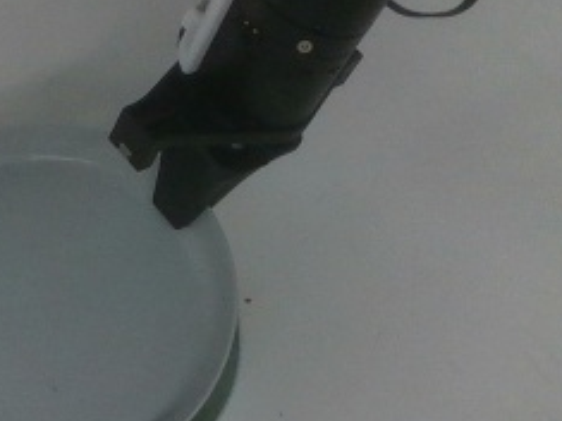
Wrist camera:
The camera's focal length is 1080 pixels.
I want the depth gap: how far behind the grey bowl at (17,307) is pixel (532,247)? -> 8.4 cm
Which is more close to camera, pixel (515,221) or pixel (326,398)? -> pixel (326,398)
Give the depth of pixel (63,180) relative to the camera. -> 59.0 cm
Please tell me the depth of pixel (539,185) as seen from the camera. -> 64.8 cm
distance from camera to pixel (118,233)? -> 57.1 cm
